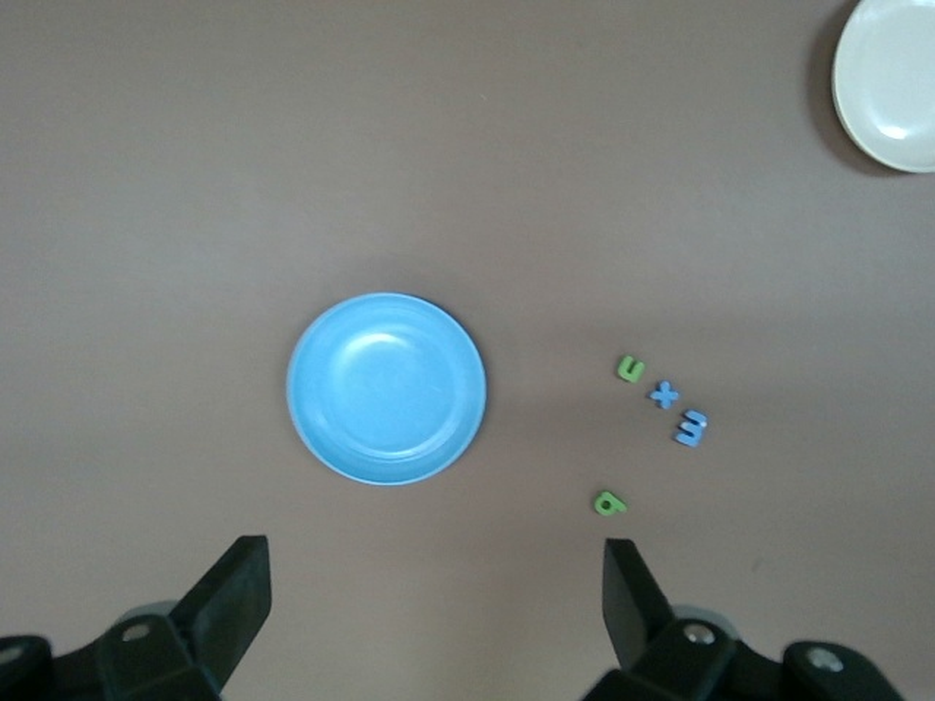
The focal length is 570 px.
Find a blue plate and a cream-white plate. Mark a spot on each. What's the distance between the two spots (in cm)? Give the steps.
Blue plate: at (386, 389), depth ≈ 59.7 cm
Cream-white plate: at (891, 82), depth ≈ 57.7 cm
Offset across the image ≈ 60.9 cm
Depth offset = 59.7 - 57.7 = 2.0 cm
Straight-line distance = √(offset across the image² + depth offset²) = √(60.9² + 2.0²) = 60.9 cm
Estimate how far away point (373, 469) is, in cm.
59.6
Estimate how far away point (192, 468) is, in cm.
60.2
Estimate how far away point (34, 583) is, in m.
0.609
